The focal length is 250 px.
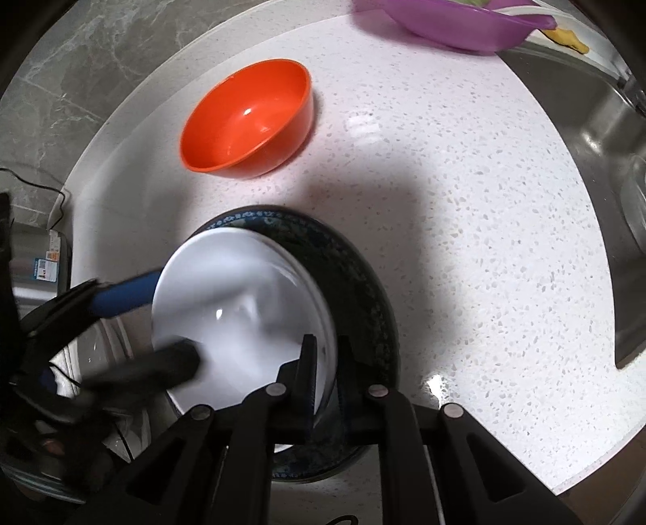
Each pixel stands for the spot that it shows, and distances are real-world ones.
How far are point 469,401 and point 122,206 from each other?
1.450ft

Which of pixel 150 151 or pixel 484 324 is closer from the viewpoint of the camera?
pixel 484 324

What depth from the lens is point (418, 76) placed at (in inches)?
6.04

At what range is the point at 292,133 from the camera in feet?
0.476

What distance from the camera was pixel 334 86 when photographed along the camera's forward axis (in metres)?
0.174

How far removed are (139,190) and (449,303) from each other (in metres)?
0.355

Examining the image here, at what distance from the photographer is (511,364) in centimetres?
11.3

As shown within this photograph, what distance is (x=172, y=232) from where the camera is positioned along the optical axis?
0.203 meters

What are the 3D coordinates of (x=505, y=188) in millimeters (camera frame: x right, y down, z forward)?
(133, -54, 127)

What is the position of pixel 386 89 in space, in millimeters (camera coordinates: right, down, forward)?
(57, -149, 160)

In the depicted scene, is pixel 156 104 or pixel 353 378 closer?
pixel 353 378

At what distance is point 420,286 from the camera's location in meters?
0.139

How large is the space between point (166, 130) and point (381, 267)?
12.66 inches

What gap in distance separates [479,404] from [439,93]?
246 mm

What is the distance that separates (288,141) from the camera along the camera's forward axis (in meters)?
0.148

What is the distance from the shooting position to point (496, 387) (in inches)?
4.48

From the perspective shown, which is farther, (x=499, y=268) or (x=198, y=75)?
(x=198, y=75)
